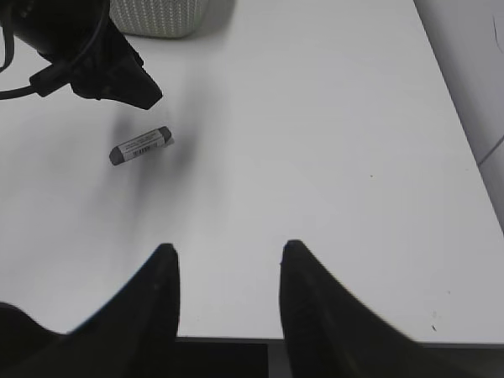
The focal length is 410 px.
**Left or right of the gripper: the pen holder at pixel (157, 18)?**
Left.

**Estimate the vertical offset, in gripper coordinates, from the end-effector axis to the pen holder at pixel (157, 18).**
Shift 0.051 meters up.

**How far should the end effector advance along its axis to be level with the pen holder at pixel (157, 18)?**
Estimated 0.423 meters.

